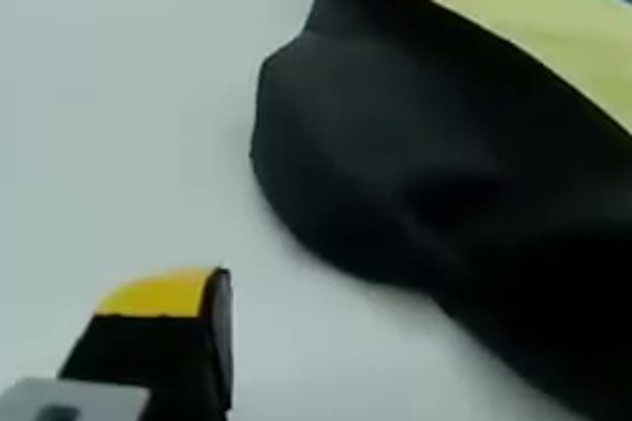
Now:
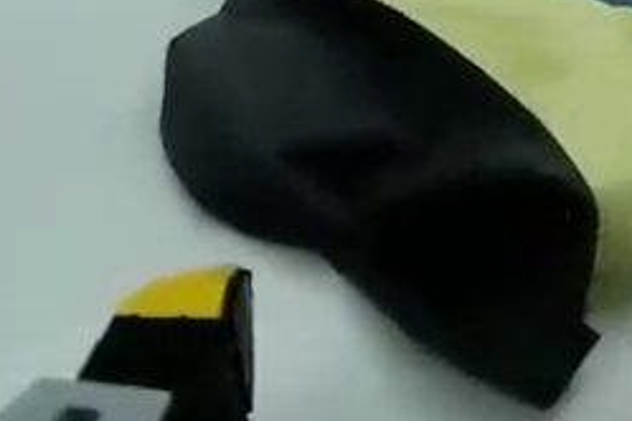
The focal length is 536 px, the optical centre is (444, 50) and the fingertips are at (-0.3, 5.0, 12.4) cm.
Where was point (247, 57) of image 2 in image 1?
[340, 80]
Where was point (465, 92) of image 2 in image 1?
[571, 123]
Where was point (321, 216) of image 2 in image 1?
[426, 256]
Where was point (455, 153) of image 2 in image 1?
[567, 193]
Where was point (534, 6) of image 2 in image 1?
[618, 31]
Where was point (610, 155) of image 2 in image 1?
out of view
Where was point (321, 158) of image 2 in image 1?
[421, 191]
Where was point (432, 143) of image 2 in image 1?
[539, 179]
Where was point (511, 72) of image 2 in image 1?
[605, 102]
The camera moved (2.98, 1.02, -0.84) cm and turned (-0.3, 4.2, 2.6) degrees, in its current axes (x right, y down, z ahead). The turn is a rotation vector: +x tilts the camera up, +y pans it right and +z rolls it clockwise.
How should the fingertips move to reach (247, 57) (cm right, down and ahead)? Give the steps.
In image 1: (340, 80)
Lens distortion: too large to triangulate
Estimated depth: about 21.4 cm
Right of the camera: about -8.3 cm
Down from the camera: about 0.3 cm
Offset = (right, down, depth) - fingertips = (-8.3, 0.3, 21.4) - (-0.3, 5.0, 12.4) = (-8.0, -4.7, 9.0) cm
Between the fingers? no
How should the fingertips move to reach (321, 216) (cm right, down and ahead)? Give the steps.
In image 1: (426, 256)
Lens distortion: too large to triangulate
Estimated depth: about 17.3 cm
Right of the camera: about -4.2 cm
Down from the camera: about 5.7 cm
Offset = (right, down, depth) - fingertips = (-4.2, 5.7, 17.3) - (-0.3, 5.0, 12.4) = (-3.9, 0.7, 4.9) cm
Between the fingers? no
